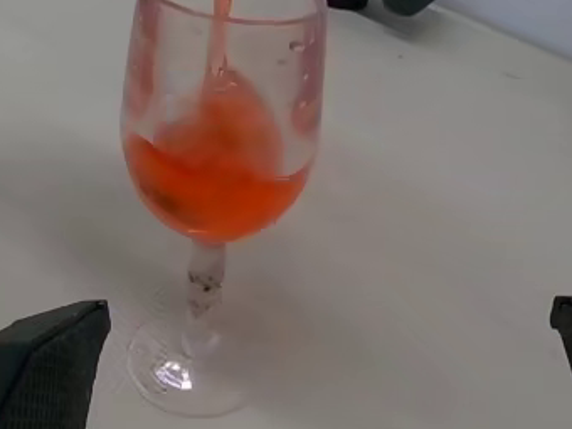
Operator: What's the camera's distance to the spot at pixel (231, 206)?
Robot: Seen from the camera, the spot at pixel (231, 206) lies at a depth of 22.1 cm.
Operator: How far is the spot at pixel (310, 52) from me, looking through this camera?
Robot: The distance from the camera to the spot at pixel (310, 52) is 20.8 cm.
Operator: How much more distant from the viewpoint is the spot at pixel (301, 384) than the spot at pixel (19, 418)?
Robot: From the camera, the spot at pixel (301, 384) is more distant than the spot at pixel (19, 418) by 22.9 cm.
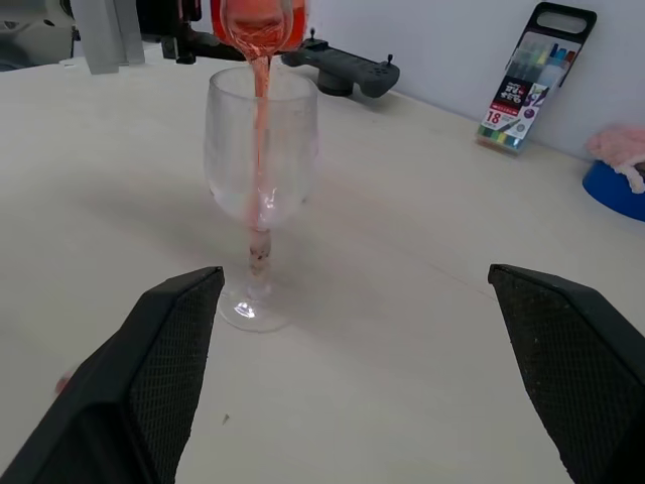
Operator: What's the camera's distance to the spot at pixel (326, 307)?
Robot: Seen from the camera, the spot at pixel (326, 307) lies at a depth of 31.6 cm.
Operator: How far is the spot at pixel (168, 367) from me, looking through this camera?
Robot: The distance from the camera to the spot at pixel (168, 367) is 6.9 cm.
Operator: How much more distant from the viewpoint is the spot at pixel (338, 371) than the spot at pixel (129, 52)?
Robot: From the camera, the spot at pixel (338, 371) is more distant than the spot at pixel (129, 52) by 4.9 cm.
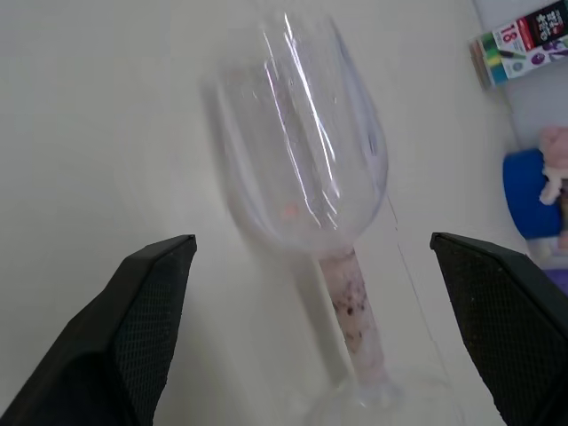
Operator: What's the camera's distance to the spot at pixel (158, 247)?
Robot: Seen from the camera, the spot at pixel (158, 247) lies at a depth of 8.5 cm.
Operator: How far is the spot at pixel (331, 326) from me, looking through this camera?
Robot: The distance from the camera to the spot at pixel (331, 326) is 18.3 cm.
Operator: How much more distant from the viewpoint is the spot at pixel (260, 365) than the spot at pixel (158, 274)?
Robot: From the camera, the spot at pixel (260, 365) is more distant than the spot at pixel (158, 274) by 7.4 cm.
